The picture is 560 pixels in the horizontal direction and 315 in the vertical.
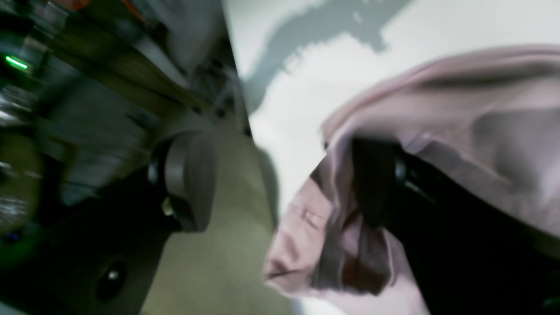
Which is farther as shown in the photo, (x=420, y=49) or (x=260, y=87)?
(x=260, y=87)

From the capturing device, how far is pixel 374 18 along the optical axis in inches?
12.14

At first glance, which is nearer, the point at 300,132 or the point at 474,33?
the point at 474,33

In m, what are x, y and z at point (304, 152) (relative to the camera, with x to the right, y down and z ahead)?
(0.030, -0.006, 0.297)

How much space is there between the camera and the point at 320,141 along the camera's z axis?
28.9 cm

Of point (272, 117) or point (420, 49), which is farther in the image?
point (272, 117)

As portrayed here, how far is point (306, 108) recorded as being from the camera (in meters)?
0.322

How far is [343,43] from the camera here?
0.325m

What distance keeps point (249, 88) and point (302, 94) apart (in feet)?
0.419

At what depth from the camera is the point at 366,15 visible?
0.319 metres

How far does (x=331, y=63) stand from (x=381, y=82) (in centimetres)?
8.6

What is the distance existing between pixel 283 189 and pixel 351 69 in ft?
0.566

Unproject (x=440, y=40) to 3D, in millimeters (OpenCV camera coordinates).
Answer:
(163, -120, 242)

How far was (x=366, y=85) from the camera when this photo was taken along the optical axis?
0.909 feet

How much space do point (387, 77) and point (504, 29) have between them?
10.0cm

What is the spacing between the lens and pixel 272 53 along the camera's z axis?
422mm

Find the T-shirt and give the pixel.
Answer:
[481,109]

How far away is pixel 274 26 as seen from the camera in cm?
45.0
